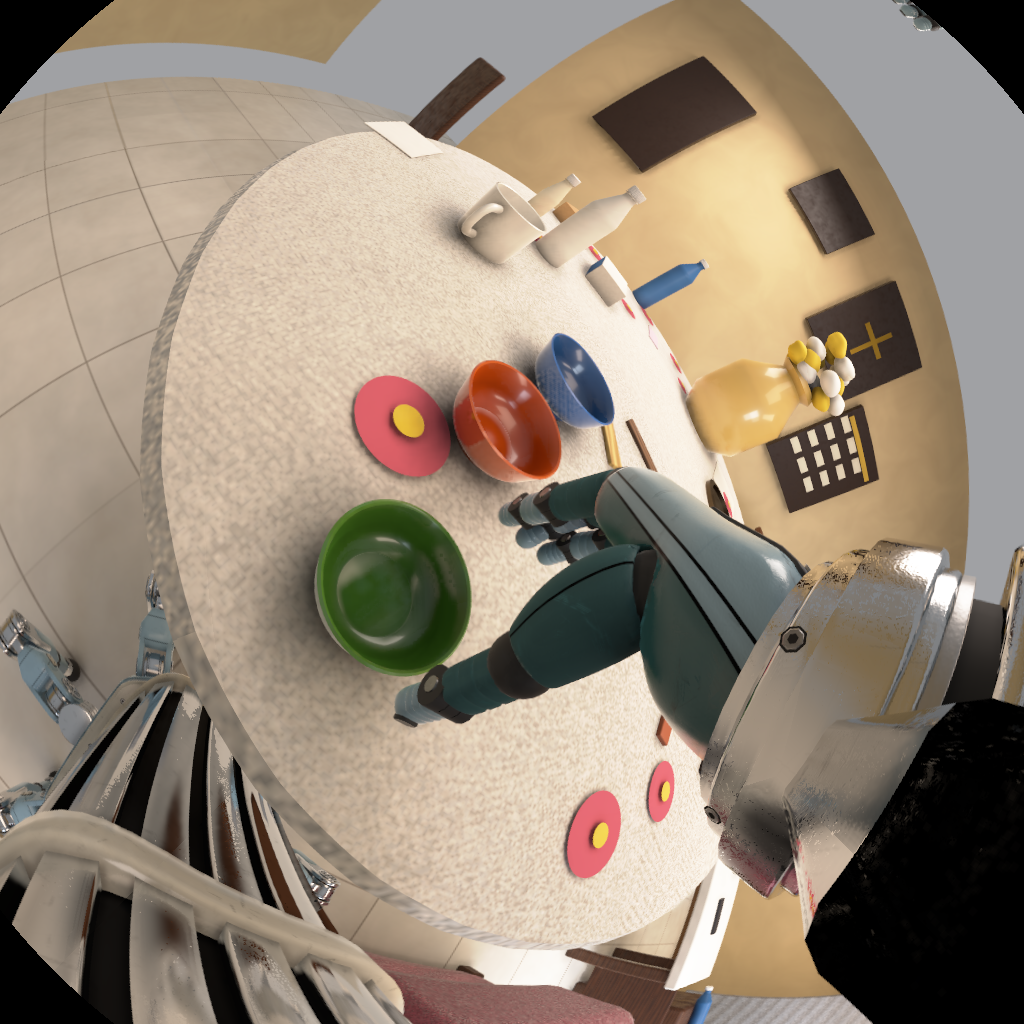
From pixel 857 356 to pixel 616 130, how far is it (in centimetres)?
206.9

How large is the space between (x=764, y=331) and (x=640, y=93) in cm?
174.9

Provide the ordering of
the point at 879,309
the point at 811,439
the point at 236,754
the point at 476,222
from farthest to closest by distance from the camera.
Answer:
the point at 811,439
the point at 879,309
the point at 476,222
the point at 236,754

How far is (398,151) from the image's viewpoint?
365 mm

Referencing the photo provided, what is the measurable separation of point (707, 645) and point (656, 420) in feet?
2.389

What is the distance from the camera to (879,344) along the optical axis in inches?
60.47

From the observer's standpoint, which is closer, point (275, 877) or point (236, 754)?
point (236, 754)

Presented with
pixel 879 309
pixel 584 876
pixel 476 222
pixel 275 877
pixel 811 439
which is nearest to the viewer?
pixel 275 877

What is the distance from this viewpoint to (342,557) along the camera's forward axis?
0.177 m

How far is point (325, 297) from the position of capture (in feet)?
0.727

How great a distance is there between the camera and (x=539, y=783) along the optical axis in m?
0.225

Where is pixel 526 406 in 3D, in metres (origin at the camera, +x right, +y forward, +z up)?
(0.012, 0.312, 0.086)

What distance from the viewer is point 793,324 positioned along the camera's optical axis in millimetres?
1835

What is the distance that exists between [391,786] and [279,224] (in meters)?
0.377

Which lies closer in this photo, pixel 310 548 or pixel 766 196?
pixel 310 548

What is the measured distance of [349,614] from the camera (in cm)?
17.1

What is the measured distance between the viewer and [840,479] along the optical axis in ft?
7.016

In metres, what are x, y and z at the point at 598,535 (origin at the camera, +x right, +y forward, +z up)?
(0.038, 0.167, -0.010)

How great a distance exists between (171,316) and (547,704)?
34.9cm

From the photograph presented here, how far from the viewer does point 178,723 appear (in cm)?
25.7

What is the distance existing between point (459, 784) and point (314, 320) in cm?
29.8

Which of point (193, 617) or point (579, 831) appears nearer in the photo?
point (193, 617)

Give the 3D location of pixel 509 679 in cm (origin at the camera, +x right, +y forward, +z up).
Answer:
(-0.1, 8.8, -4.0)
